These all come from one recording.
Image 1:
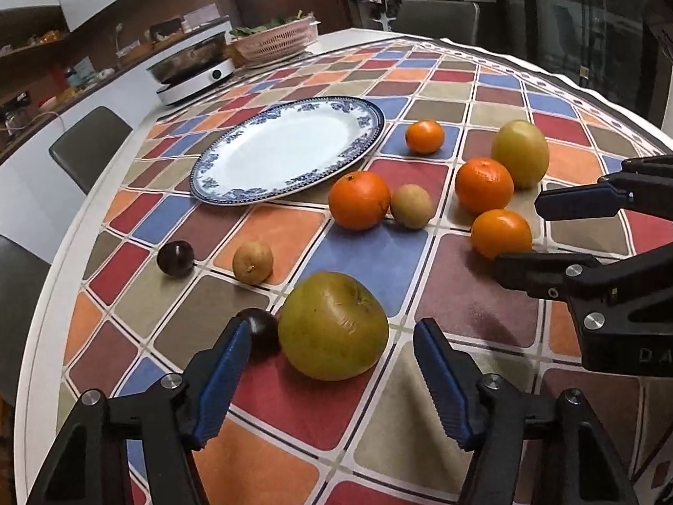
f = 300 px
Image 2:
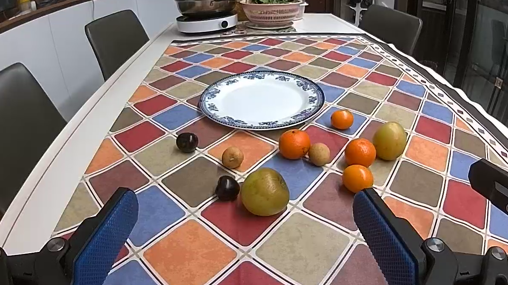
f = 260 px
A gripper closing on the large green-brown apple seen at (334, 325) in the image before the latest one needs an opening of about five centimetres.
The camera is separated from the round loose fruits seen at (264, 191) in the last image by twenty-three centimetres.
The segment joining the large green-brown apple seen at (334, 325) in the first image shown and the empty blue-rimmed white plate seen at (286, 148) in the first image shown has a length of twenty-four centimetres.
